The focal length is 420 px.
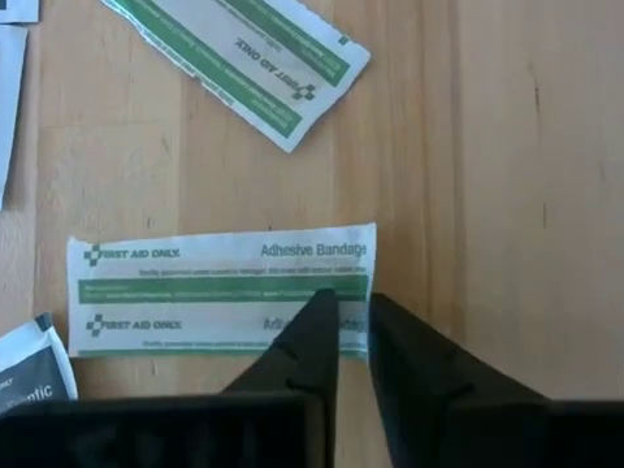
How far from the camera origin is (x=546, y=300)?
3.73 inches

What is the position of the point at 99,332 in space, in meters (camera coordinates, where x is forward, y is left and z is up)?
(0.118, 0.060, -0.028)

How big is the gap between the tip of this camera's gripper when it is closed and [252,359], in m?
0.030

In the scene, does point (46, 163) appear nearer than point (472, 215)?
No

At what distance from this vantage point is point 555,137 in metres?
0.098

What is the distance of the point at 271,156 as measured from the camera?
0.110 metres

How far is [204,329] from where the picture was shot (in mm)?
113

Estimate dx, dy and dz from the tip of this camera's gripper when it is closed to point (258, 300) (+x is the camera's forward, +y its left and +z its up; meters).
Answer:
(0.001, 0.026, 0.002)

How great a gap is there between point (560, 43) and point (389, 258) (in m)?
0.065

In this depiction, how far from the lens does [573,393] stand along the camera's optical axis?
0.308 ft

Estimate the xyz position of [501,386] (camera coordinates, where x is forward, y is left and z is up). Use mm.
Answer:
(61, -28, -22)

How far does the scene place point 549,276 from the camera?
0.095 metres

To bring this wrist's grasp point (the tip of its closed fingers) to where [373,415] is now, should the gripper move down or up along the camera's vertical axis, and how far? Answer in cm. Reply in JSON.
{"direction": "down", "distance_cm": 2.6}

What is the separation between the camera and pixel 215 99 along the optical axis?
113mm

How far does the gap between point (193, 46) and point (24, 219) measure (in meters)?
0.070

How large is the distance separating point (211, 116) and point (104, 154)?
3.3 centimetres

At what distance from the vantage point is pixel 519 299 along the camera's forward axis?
9.6 cm

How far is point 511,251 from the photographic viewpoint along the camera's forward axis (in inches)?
3.85

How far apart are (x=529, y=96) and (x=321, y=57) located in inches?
2.03

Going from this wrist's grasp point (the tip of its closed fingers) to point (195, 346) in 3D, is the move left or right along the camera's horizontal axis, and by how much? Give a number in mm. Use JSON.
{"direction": "left", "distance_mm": 43}

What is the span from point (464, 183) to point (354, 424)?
66 mm

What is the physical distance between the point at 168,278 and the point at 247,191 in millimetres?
33

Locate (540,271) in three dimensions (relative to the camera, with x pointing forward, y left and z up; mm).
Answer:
(96, -53, -9)

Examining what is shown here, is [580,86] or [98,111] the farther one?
[98,111]
